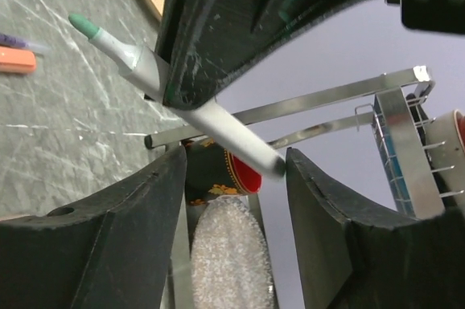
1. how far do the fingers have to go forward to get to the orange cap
147 millimeters.
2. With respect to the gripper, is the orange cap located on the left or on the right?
Left.
